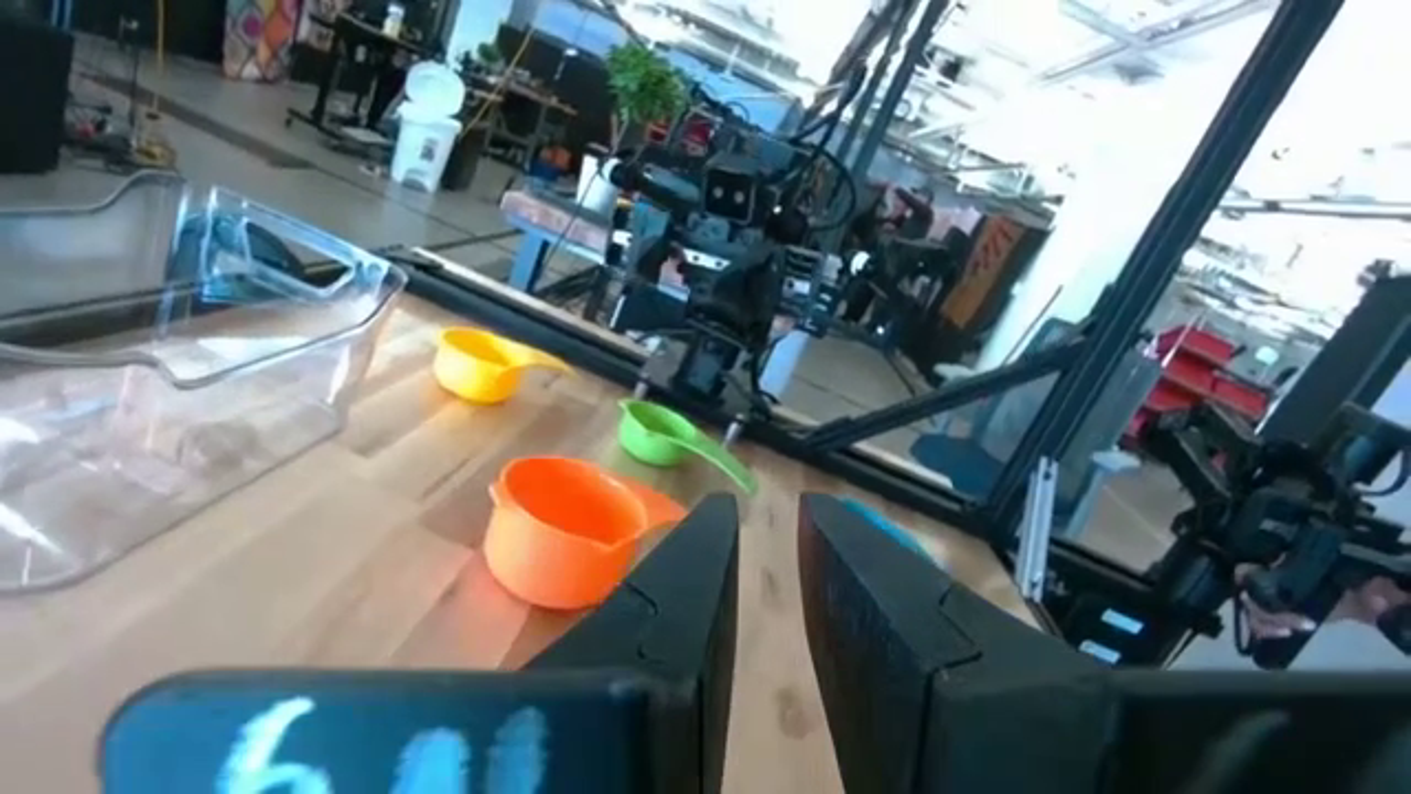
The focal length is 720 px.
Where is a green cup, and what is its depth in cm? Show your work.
Pixel: (658, 437)
Endpoints: (621, 424), (742, 464)
Size in pixels = √((742 - 621)² + (464 - 424)²) = 127 px
Real size ≈ 10.9 cm
Depth = focal length × real size / size in pixels = 720 × 10.9 / 127 = 61.8 cm
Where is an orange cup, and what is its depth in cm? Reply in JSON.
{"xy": [576, 554], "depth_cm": 37.1}
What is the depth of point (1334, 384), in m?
2.146
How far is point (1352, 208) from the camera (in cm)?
380.1
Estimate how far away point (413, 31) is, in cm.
460.8
